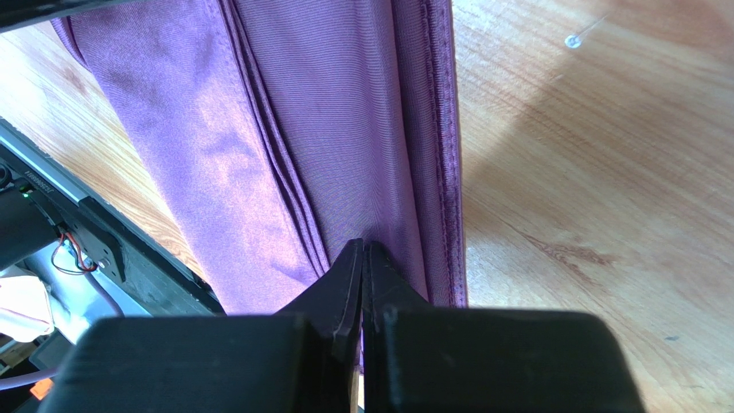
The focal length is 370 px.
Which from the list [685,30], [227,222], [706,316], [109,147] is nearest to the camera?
[685,30]

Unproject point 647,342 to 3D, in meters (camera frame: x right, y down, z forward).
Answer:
(0.087, 0.042, 0.112)

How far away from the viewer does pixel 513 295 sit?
13.0cm

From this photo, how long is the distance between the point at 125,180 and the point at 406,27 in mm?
236

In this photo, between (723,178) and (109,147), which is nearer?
(723,178)

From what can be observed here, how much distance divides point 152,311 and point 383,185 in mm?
369

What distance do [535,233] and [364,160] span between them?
2.31 inches

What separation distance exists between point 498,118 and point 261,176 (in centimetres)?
10.3

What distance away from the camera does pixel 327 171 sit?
0.141 m

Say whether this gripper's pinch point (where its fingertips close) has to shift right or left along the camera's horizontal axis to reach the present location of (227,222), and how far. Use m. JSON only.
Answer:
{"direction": "left", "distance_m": 0.070}

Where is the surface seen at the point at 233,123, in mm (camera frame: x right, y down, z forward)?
(-53, -34, 153)

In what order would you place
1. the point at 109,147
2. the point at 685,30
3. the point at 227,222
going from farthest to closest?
the point at 109,147 → the point at 227,222 → the point at 685,30

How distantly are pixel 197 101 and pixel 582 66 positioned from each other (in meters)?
0.142

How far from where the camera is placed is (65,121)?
0.822 feet

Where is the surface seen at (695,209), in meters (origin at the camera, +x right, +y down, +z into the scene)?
(0.079, 0.001, 0.086)

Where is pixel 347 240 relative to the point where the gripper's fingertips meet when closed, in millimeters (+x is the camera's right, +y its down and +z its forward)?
(-5, -3, 4)

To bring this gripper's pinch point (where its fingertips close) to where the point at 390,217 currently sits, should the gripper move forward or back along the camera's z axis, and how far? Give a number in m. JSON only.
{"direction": "back", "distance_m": 0.021}

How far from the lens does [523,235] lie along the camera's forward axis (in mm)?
114

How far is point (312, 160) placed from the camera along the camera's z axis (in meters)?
0.141

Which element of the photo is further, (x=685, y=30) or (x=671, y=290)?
(x=671, y=290)

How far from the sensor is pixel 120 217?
0.314 m

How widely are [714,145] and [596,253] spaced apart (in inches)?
1.52

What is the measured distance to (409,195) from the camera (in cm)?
12.0

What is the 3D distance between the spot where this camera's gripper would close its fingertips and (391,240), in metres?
0.020

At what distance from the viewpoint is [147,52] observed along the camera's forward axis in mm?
154

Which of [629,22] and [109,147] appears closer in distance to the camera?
[629,22]

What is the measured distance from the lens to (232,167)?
16.9 cm
